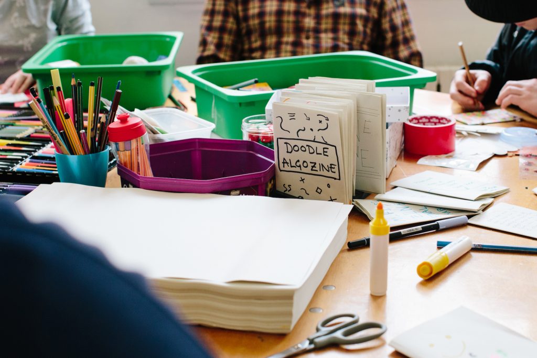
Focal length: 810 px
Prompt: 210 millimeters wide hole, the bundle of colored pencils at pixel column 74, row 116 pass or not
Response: yes

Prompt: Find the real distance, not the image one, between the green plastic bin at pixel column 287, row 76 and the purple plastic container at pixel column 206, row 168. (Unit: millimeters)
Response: 431 millimeters

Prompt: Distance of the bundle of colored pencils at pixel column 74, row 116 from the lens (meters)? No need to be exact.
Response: 0.99 meters

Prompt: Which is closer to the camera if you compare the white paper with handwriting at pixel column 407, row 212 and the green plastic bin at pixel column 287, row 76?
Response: the white paper with handwriting

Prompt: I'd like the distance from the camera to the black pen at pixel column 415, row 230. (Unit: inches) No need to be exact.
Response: 36 inches

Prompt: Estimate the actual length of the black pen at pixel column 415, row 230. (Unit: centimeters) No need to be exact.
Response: 14 centimeters

